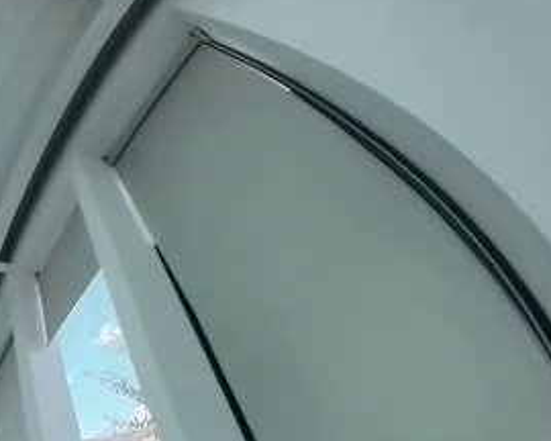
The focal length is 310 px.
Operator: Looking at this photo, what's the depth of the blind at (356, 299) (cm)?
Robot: That's 75.8 cm.
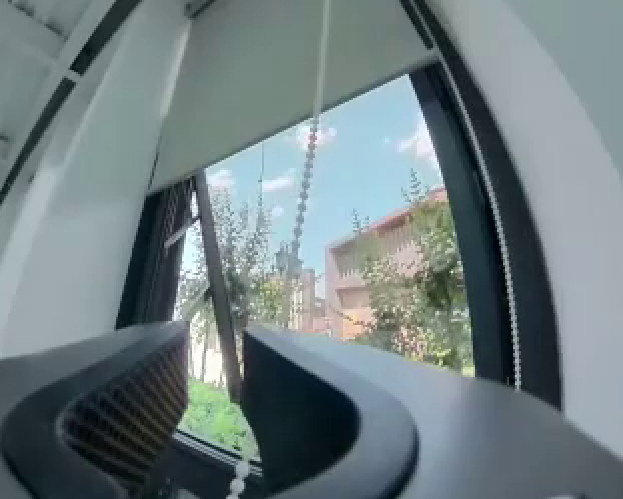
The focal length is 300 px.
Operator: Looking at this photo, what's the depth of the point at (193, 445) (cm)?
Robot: That's 45.8 cm.
